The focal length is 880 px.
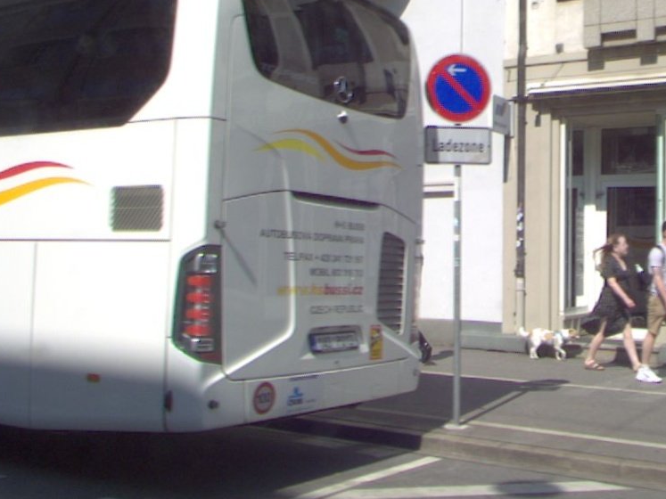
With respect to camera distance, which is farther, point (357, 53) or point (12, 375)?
point (357, 53)

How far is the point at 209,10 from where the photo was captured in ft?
17.9

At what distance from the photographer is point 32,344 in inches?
241

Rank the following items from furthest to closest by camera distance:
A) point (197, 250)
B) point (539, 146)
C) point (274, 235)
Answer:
point (539, 146)
point (274, 235)
point (197, 250)

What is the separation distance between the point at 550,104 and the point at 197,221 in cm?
793

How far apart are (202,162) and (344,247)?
1335mm

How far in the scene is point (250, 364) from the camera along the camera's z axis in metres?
5.57

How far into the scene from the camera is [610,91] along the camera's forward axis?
1130 cm

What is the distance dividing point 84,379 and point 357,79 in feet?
9.11

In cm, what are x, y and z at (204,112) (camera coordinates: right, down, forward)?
(-74, -78, 537)

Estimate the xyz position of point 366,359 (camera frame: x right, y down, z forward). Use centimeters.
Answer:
(27, 77, 648)

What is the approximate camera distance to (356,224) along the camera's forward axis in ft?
20.9

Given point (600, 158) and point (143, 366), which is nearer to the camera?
point (143, 366)

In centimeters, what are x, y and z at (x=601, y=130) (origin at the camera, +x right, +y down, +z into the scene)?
(406, -174, 1279)

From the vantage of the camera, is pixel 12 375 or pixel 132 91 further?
pixel 12 375

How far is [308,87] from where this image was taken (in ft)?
19.5

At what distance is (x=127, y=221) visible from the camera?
18.4ft

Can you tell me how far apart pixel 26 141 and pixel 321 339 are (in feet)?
7.75

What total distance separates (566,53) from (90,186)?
811 cm

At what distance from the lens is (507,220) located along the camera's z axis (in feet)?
41.3

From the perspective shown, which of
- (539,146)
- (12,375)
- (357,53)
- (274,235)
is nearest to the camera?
(274,235)

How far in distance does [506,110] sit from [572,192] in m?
1.49

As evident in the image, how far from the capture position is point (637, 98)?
36.9ft
